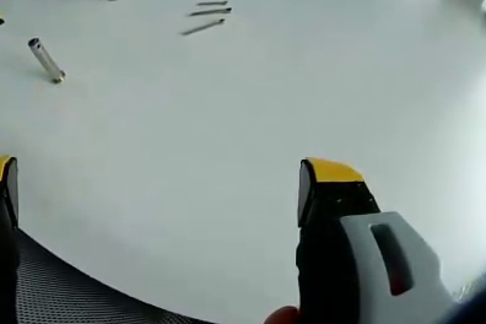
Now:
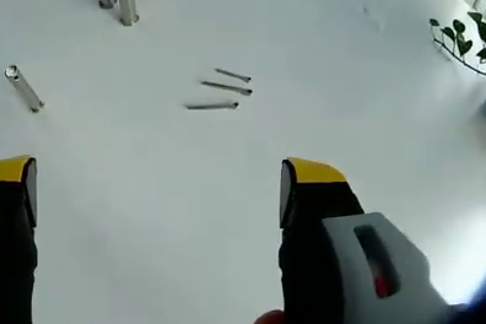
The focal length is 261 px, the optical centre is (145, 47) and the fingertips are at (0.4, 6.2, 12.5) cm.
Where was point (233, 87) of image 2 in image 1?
[216, 10]
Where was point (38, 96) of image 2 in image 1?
[58, 68]
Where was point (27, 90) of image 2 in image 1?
[48, 62]
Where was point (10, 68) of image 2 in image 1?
[31, 42]
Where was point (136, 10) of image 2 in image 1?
out of view
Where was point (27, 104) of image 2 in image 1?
[50, 77]
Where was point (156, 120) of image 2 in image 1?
[162, 50]
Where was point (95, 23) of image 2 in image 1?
[86, 6]
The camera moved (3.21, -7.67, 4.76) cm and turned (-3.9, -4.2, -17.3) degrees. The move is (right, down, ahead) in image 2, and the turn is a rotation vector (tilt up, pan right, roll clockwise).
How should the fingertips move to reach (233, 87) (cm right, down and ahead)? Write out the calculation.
Same point in image 1: (216, 10)
Lens distortion: small
With the camera's turn undone = (216, 10) rotated by (3.9, 4.2, 17.3) degrees = (248, 17)
Shift in y = 17 - 87 = -70 px
Pixels from centre = 17 - 47 = -30 px
Depth = (focal length · move down - pixels from centre · move ahead) / shift = (261 · (-7.67) - (-30) · 4.76) / (-70) = (-2001.87 - (-142.8)) / (-70) = -1859.07 / (-70) = 26.6 cm
Right of the camera ≈ 9.4 cm
Down from the camera ≈ 4.3 cm
From the fingertips = (right, down, depth) - fingertips = (9.4, 4.3, 26.6) - (0.4, 6.2, 12.5) = (9.0, -1.9, 14.1) cm
Is that point where the fingertips would close? no
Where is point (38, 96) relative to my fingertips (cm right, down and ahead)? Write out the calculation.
Same point in image 1: (58, 68)
Lens distortion: small
With the camera's turn undone = (58, 68) rotated by (3.9, 4.2, 17.3) degrees = (79, 27)
Shift in y = 27 - 96 = -69 px
Pixels from centre = 27 - 47 = -20 px
Depth = (focal length · move down - pixels from centre · move ahead) / shift = (261 · (-7.67) - (-20) · 4.76) / (-69) = (-2001.87 - (-95.2)) / (-69) = -1906.67 / (-69) = 27.6 cm
Right of the camera ≈ -12.2 cm
Down from the camera ≈ 5.5 cm
From the fingertips = (right, down, depth) - fingertips = (-12.2, 5.5, 27.6) - (0.4, 6.2, 12.5) = (-12.6, -0.7, 15.1) cm
Is that point where the fingertips would close? no
